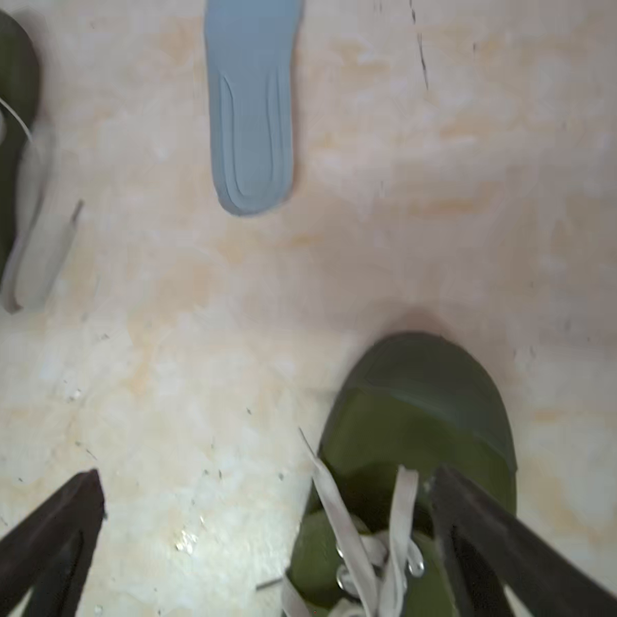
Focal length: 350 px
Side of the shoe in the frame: right.
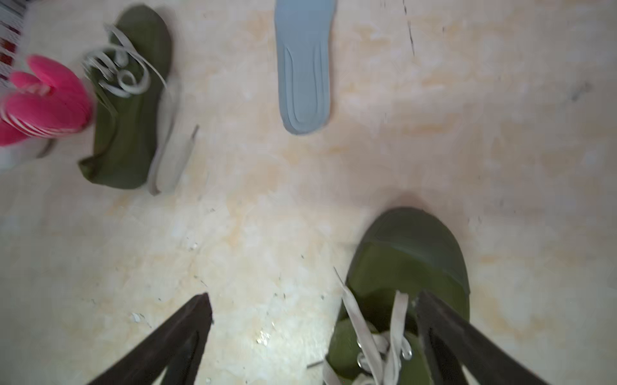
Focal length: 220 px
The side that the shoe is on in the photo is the right.
